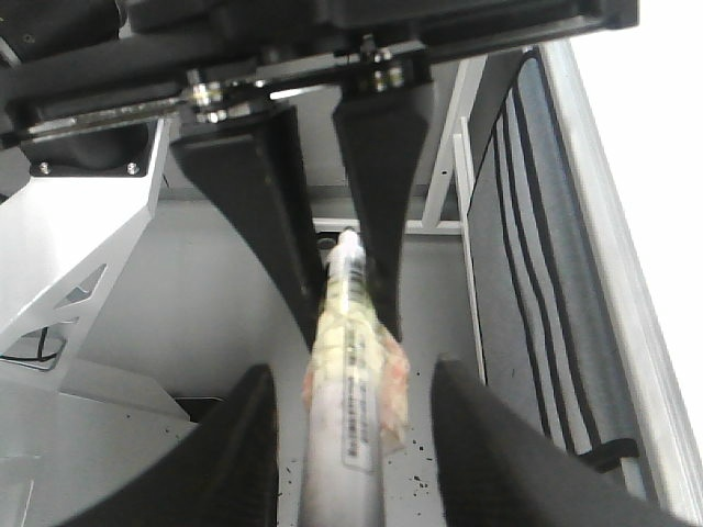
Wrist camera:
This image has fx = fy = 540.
- left/right + up/down from the gripper axis to the marker
(Unit: m)
- 0.002 m to the left and 0.011 m up, then it's aligned.
